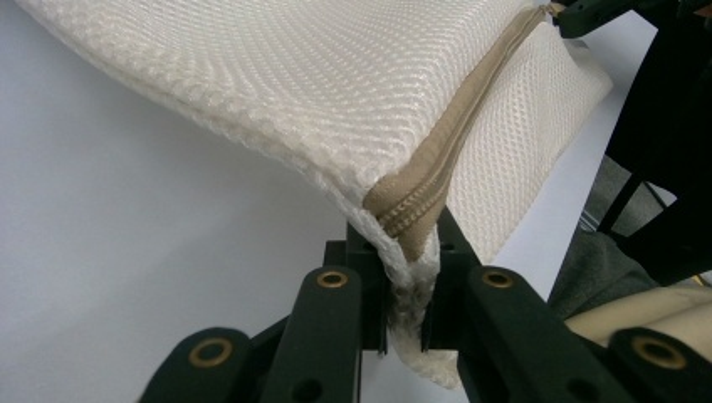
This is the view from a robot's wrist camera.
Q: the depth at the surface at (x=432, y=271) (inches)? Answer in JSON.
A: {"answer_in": 3.1}
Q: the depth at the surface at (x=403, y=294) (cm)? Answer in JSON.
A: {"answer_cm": 8.2}
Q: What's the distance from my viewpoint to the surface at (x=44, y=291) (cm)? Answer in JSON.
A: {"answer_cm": 9.7}
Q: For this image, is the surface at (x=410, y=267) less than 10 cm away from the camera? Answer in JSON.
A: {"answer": true}
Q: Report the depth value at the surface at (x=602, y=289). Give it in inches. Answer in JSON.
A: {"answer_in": 9.9}
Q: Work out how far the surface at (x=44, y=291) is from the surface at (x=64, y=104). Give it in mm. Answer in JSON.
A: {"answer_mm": 64}
